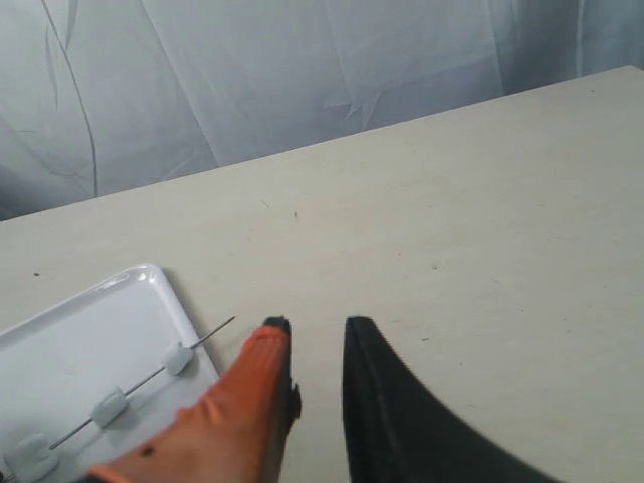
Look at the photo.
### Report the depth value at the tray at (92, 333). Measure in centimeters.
Around 45.3 centimeters

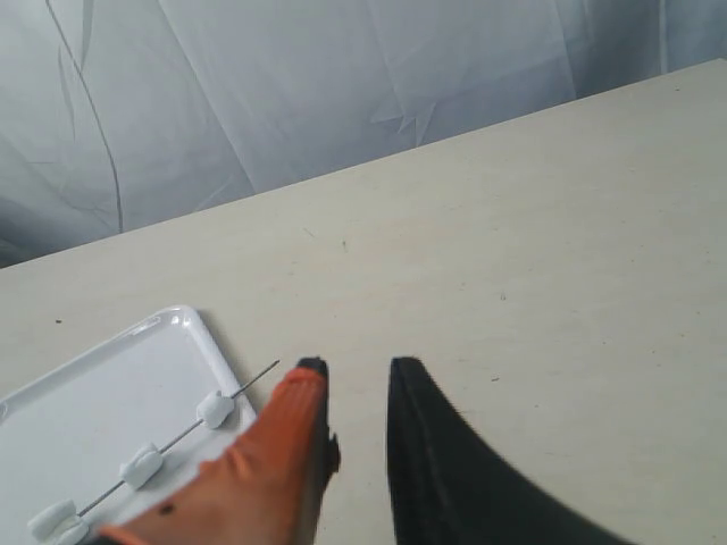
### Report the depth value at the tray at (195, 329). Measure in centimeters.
Around 47.8 centimeters

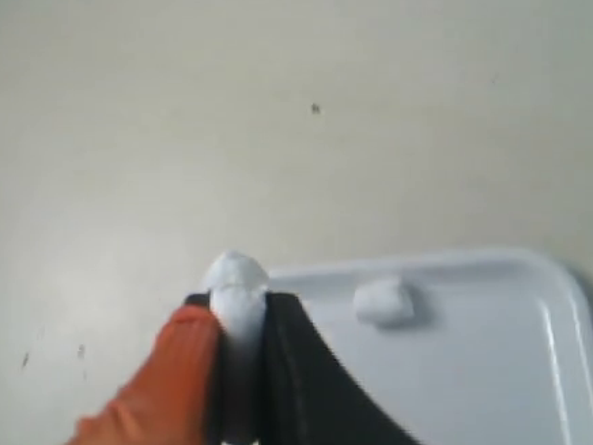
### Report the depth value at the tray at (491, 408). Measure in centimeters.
Around 30.1 centimeters

